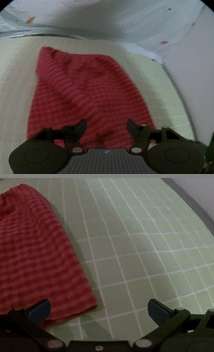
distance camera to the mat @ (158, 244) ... 10.2 inches
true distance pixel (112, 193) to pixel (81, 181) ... 4.0 inches
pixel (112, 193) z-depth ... 13.4 inches
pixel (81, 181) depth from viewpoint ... 14.4 inches
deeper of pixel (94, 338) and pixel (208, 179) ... Pixel (208, 179)
